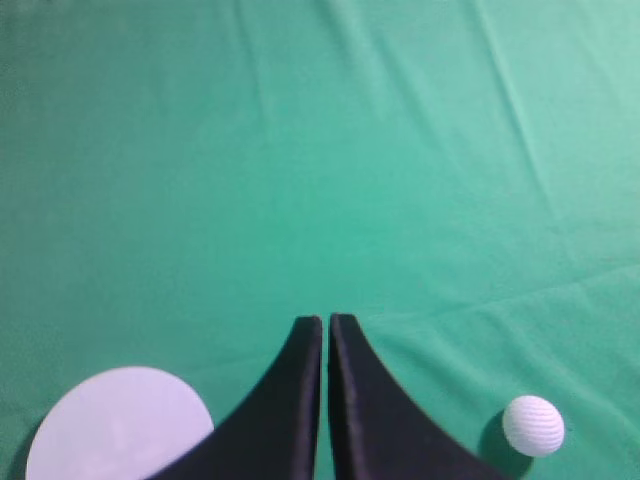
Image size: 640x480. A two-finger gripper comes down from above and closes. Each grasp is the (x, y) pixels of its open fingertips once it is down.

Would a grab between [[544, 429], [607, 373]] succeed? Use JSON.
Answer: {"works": false, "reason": "finger_hits_object"}

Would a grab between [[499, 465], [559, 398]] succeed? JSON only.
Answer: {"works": true}

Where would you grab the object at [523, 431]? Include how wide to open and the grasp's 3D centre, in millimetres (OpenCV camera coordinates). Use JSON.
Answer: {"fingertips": [[522, 469], [528, 381]], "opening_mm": 61, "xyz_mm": [149, 147, 362]}

